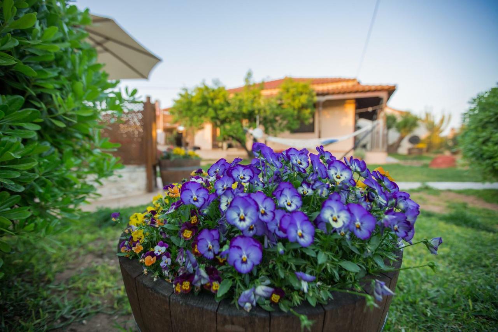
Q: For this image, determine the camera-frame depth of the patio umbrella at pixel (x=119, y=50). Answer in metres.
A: 4.64 metres
